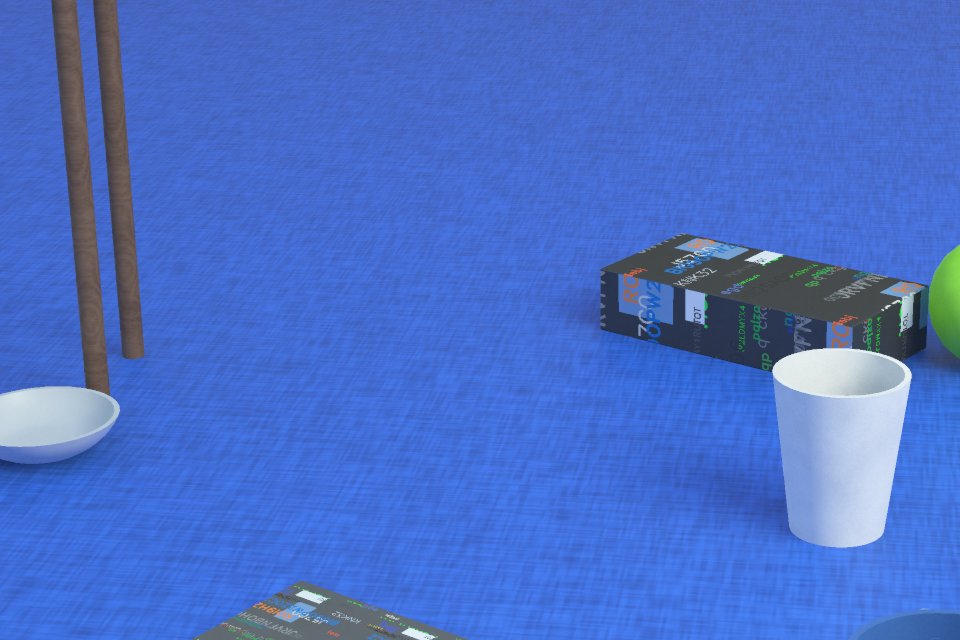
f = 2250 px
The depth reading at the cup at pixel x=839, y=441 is 3.5 ft.
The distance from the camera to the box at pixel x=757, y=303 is 4.3 ft.
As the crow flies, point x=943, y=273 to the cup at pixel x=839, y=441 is 0.9 ft.
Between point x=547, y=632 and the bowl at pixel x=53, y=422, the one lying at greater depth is the bowl at pixel x=53, y=422.
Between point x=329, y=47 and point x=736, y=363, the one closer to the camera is point x=736, y=363.
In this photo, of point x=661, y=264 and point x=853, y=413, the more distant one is point x=661, y=264.
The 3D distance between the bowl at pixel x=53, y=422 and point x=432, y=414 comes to 0.7 ft.
